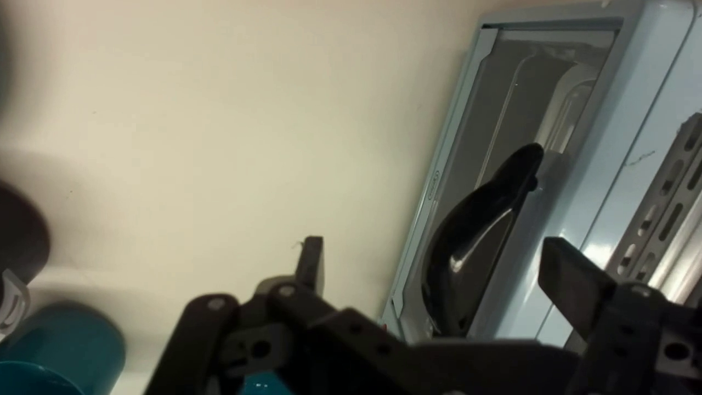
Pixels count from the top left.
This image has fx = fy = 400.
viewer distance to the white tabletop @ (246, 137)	35.8 cm
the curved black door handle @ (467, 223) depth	20.5 cm
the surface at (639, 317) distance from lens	9.6 cm
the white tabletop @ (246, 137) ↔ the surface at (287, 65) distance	7.3 cm
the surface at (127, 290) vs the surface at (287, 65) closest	the surface at (287, 65)
